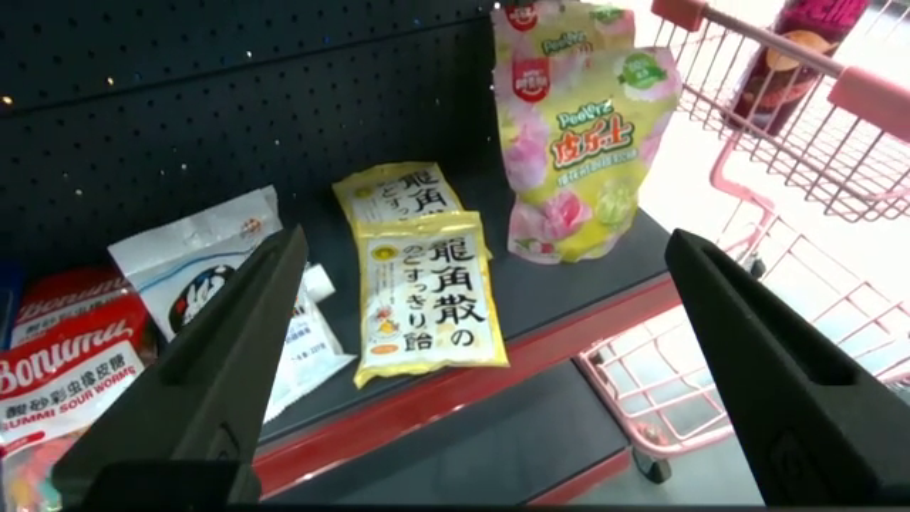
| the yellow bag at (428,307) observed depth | 43.0 cm |
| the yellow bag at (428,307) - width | 12.2 cm |
